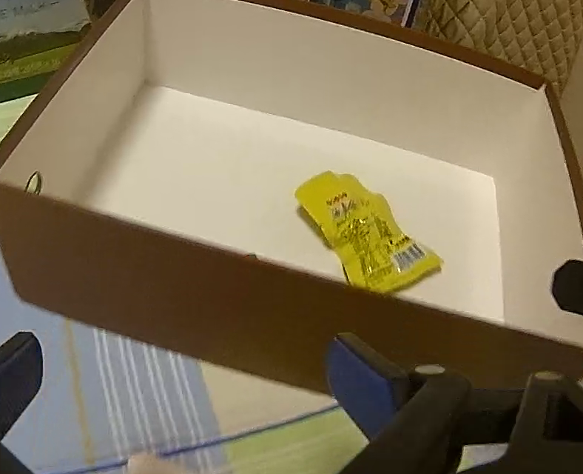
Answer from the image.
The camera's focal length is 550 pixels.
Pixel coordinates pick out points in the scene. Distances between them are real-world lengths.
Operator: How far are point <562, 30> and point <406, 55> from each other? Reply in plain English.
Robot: roughly 54.0 centimeters
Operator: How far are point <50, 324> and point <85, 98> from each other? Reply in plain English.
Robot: roughly 15.4 centimeters
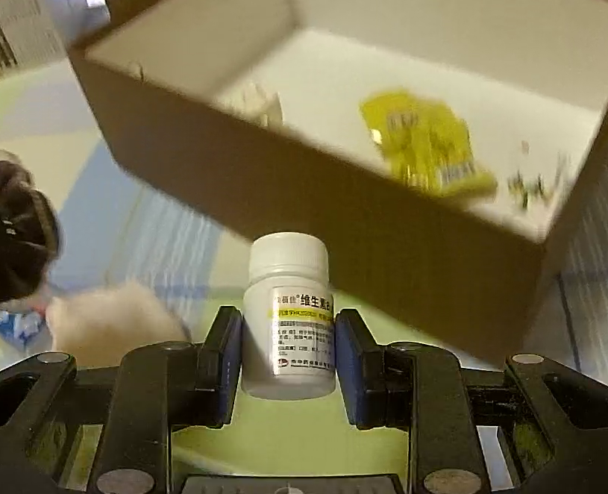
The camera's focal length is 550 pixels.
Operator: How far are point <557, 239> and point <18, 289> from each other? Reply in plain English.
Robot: roughly 22.5 centimeters
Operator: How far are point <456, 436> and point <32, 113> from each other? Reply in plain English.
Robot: roughly 57.3 centimeters
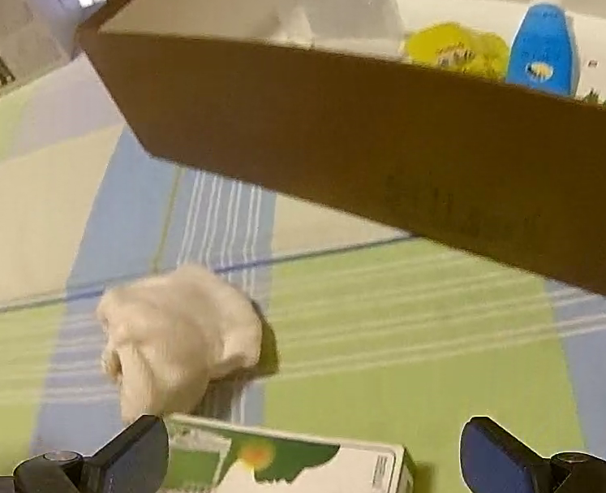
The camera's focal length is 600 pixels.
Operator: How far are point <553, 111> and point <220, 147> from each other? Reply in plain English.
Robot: roughly 22.2 centimeters
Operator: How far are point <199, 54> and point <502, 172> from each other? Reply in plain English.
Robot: roughly 16.4 centimeters
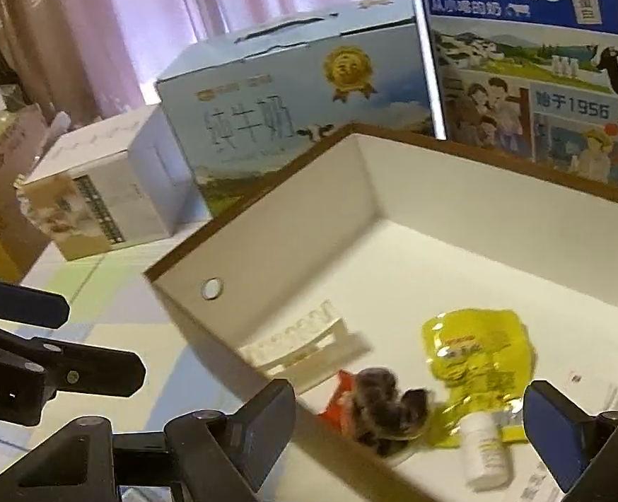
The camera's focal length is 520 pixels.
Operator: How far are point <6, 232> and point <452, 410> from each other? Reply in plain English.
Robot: roughly 122.4 centimeters
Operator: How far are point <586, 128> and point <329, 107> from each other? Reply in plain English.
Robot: roughly 25.1 centimeters
